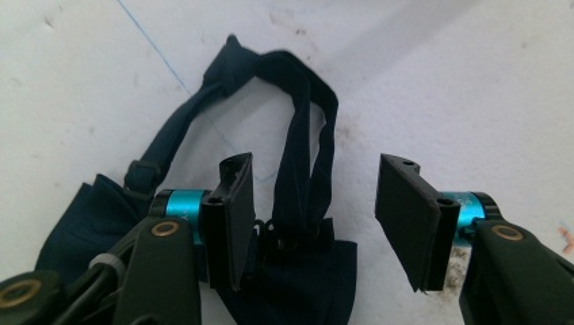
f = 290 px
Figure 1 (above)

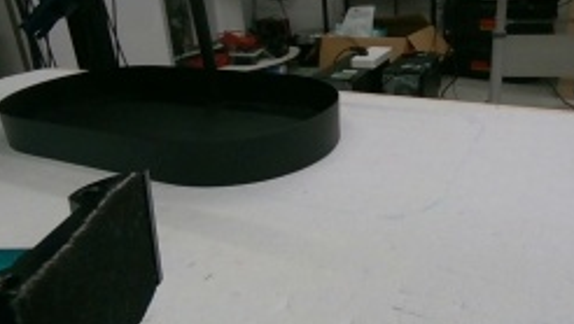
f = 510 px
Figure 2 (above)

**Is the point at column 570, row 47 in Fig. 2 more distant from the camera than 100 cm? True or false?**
True

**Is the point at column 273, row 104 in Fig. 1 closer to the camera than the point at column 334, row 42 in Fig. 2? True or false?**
True

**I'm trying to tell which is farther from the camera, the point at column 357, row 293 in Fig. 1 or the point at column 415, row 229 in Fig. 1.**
The point at column 357, row 293 in Fig. 1

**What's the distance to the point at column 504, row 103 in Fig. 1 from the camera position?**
Approx. 14.2 cm

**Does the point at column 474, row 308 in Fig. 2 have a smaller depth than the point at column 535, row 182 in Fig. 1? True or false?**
False

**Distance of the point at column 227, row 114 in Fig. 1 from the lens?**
Approx. 13.6 cm

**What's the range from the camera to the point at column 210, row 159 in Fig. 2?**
Approx. 30.7 cm

